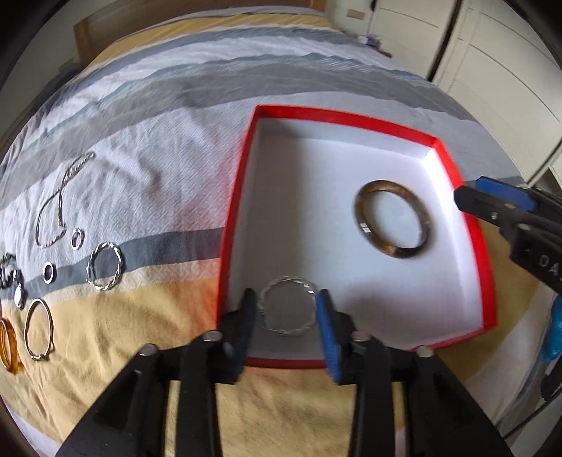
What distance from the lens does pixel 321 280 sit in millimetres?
146

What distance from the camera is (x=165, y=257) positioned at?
0.135 meters

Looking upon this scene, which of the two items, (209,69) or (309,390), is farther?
(209,69)

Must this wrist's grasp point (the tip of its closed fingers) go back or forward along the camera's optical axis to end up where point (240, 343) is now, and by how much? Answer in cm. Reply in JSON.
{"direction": "back", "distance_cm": 5.8}

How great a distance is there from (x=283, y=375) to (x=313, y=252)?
0.086m

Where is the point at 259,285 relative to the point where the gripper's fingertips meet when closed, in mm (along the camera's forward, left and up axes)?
(9, 17, 5)

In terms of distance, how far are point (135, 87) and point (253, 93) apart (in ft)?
0.901

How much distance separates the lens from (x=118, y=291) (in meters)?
0.117

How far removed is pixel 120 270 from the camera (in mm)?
125

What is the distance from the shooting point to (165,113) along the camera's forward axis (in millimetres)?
214

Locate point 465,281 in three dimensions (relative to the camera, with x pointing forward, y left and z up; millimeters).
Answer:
(148, -168, -39)

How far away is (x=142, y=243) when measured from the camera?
0.136 m

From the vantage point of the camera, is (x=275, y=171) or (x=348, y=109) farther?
(x=348, y=109)

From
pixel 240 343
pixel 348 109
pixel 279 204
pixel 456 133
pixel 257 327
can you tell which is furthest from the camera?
pixel 456 133

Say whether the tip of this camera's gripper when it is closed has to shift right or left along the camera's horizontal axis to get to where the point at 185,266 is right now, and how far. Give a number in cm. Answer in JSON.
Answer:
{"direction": "left", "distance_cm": 6.7}

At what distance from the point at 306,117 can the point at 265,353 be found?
0.661 ft

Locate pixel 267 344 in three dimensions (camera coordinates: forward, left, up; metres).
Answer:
(0.122, 0.011, -0.064)

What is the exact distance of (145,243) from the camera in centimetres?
13.7

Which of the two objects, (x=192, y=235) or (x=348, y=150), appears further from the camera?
(x=348, y=150)

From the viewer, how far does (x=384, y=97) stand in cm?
28.5

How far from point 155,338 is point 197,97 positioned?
0.291m

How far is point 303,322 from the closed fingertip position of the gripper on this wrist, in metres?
0.022

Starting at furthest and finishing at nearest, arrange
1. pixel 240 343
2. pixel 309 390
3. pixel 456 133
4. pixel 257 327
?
pixel 456 133, pixel 257 327, pixel 309 390, pixel 240 343

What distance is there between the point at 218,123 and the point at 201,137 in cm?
2.8

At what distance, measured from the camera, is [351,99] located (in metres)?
0.253

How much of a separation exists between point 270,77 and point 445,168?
0.289 meters

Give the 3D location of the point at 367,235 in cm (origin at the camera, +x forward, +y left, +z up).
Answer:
(16.1, -6.4, 0.3)
